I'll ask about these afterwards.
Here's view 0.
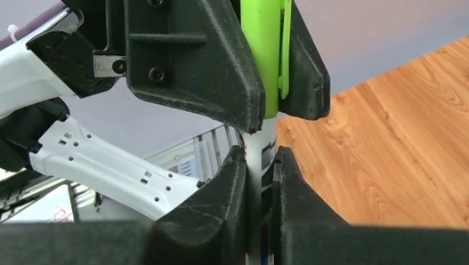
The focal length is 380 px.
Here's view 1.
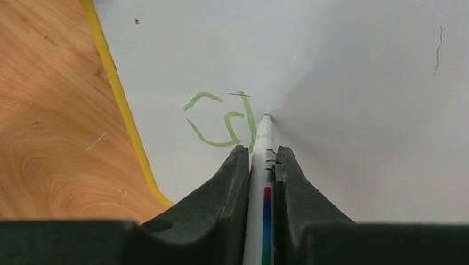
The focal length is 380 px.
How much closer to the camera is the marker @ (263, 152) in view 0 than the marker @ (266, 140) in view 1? 45 mm
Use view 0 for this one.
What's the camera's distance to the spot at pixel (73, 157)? 459 mm
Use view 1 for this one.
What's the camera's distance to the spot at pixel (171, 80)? 195 mm
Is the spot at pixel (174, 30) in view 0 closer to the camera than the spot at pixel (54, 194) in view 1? yes
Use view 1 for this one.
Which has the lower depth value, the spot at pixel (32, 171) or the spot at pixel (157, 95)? the spot at pixel (157, 95)
